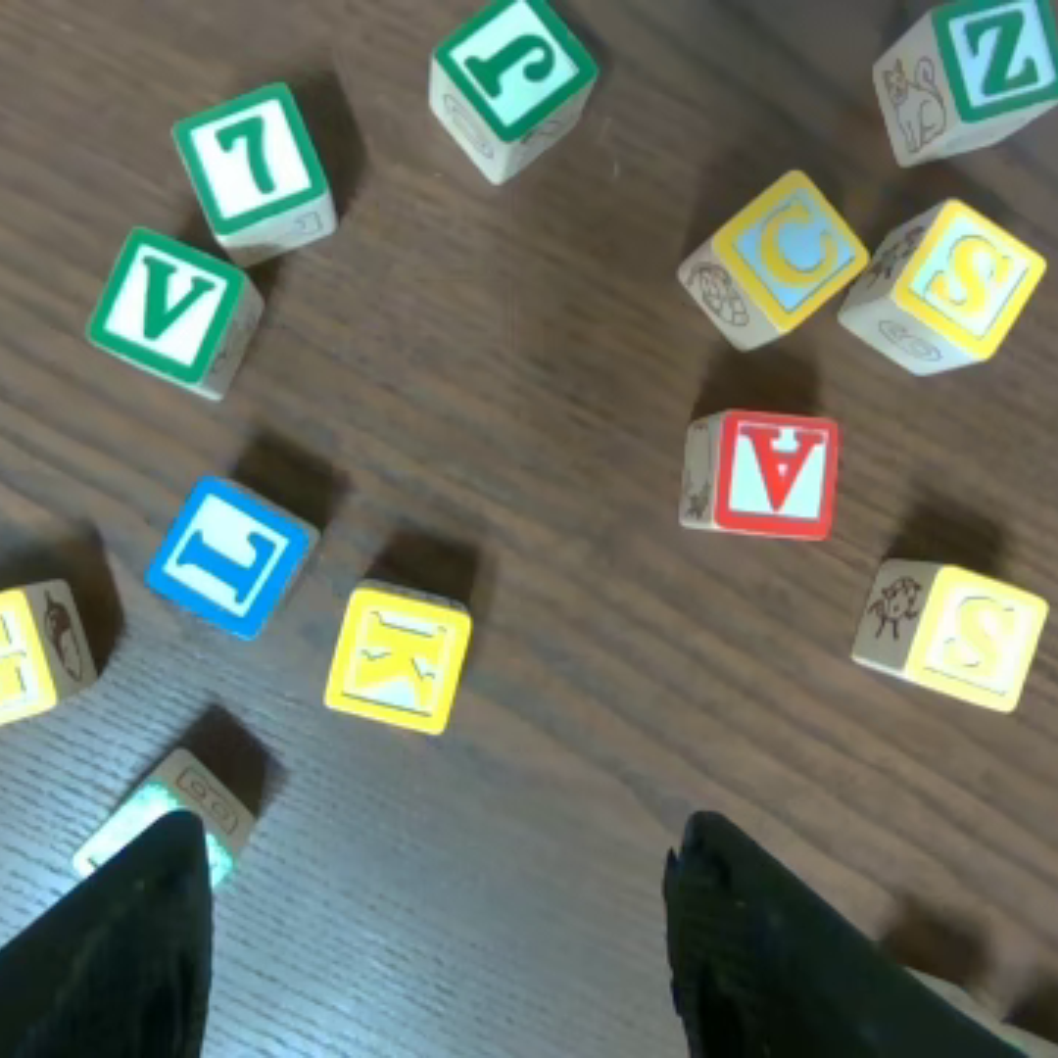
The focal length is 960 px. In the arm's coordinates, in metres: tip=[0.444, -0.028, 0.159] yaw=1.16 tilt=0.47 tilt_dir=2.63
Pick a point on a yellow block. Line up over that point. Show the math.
Yellow block: at (404, 642)
Where the gripper would land: (398, 675)
Offset right in the picture: about 0.001 m
Offset up in the picture: about 0.008 m
Picture right, in the arm's axes = (cos(yaw), sin(yaw)) = (cos(1.16), sin(1.16)) = (0.399, 0.917)
Picture up, in the arm's axes = (-sin(yaw), cos(yaw)) = (-0.917, 0.399)
Move = offset right * picture right + offset up * picture up = 0.001 * (0.399, 0.917) + 0.008 * (-0.917, 0.399) = (-0.007, 0.004) m
Goal = tip + move = (0.444, -0.028) + (-0.007, 0.004) = (0.437, -0.024) m
Length of the move = sqrt((-0.007)^2 + 0.004^2) = 0.008 m
Lined up to begin with (within 0.02 m)? 0.008 < 0.02, so yes
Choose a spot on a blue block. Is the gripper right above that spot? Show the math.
Blue block: at (239, 545)
Where the gripper would land: (398, 675)
Offset right in the picture: about -0.039 m
Offset up in the picture: about 0.031 m
Picture right, in the arm's axes = (cos(yaw), sin(yaw)) = (cos(1.16), sin(1.16)) = (0.399, 0.917)
Picture up, in the arm's axes = (-sin(yaw), cos(yaw)) = (-0.917, 0.399)
Move = offset right * picture right + offset up * picture up = -0.039 * (0.399, 0.917) + 0.031 * (-0.917, 0.399) = (-0.044, -0.023) m
Goal = tip + move = (0.444, -0.028) + (-0.044, -0.023) = (0.400, -0.051) m
Length of the move = sqrt((-0.044)^2 + (-0.023)^2) = 0.050 m
Lined up (within 0.02 m)? 0.050 >= 0.02, so no
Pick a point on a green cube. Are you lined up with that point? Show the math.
Green cube: at (180, 304)
Where the gripper would land: (398, 675)
Offset right in the picture: about -0.054 m
Offset up in the picture: about 0.088 m
Picture right, in the arm's axes = (cos(yaw), sin(yaw)) = (cos(1.16), sin(1.16)) = (0.399, 0.917)
Picture up, in the arm's axes = (-sin(yaw), cos(yaw)) = (-0.917, 0.399)
Move = offset right * picture right + offset up * picture up = -0.054 * (0.399, 0.917) + 0.088 * (-0.917, 0.399) = (-0.102, -0.014) m
Goal = tip + move = (0.444, -0.028) + (-0.102, -0.014) = (0.342, -0.042) m
Length of the move = sqrt((-0.102)^2 + (-0.014)^2) = 0.103 m
Lined up (within 0.02 m)? 0.103 >= 0.02, so no
